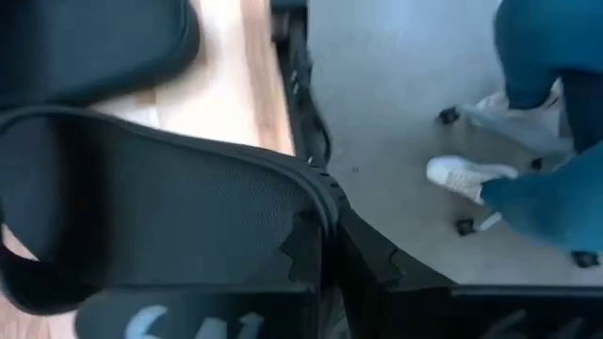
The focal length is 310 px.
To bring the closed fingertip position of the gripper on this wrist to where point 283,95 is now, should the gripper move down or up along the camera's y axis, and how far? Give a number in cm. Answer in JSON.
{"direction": "up", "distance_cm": 8.1}

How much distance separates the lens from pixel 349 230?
0.087 metres

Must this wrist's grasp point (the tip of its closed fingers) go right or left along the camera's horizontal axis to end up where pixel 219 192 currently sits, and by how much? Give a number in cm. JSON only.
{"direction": "left", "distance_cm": 4.8}

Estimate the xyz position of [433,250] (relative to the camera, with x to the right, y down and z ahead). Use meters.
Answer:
(0.368, 0.220, 0.859)

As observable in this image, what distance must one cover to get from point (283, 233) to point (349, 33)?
0.990 meters

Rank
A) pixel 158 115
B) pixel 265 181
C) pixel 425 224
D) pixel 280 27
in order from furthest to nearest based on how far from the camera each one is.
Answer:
pixel 425 224, pixel 158 115, pixel 280 27, pixel 265 181

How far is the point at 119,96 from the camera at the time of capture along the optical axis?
247mm

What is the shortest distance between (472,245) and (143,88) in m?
0.900

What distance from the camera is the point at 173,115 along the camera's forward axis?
243mm

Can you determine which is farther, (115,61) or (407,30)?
(407,30)

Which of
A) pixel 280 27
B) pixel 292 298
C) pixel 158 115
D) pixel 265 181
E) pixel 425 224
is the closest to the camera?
pixel 292 298

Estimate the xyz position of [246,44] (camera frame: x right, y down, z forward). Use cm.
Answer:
(-4.8, -10.7, 25.4)

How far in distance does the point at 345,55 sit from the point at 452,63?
0.333 m

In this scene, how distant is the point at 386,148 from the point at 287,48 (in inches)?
28.83

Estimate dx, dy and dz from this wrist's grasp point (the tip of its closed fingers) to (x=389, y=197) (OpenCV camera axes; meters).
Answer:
(0.240, 0.054, 0.779)

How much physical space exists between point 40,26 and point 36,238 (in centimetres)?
16.9

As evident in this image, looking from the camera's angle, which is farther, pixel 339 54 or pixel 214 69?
pixel 339 54

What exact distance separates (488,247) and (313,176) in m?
0.927

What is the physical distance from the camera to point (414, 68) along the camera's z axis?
3.095ft

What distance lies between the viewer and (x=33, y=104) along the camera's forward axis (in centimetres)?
21.9

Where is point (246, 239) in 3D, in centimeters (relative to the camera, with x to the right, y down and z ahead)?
(-2.4, 2.9, 13.0)

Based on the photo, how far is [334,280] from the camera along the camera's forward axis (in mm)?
94

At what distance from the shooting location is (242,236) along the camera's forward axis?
0.429 ft

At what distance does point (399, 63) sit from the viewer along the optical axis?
94.8 cm

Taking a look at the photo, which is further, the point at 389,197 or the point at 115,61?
the point at 389,197

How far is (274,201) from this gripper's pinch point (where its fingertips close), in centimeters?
2.6

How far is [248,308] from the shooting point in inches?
1.37
